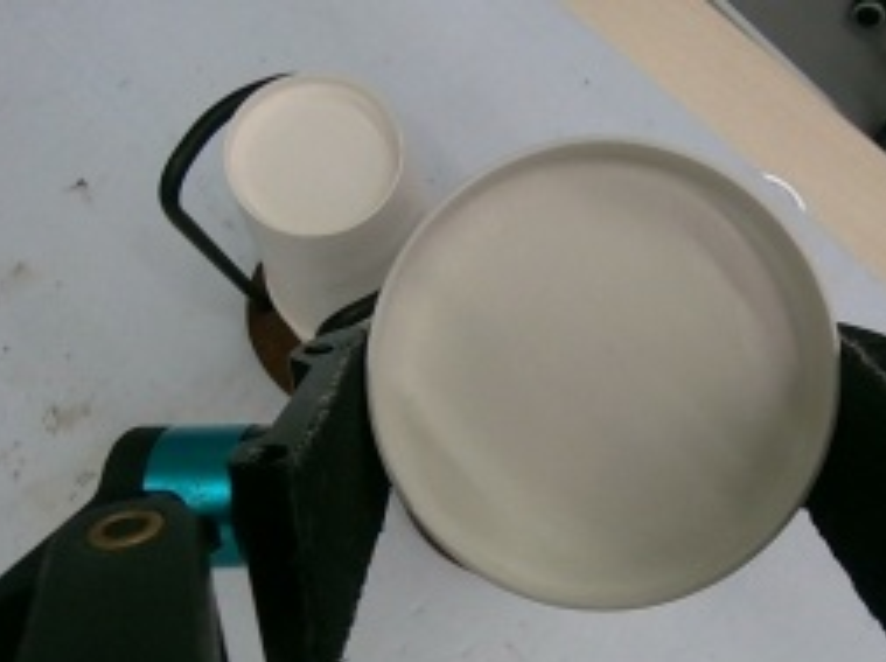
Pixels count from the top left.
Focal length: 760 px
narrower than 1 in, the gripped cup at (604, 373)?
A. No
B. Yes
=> A
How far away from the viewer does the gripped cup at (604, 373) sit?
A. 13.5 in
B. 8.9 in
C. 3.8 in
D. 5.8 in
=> C
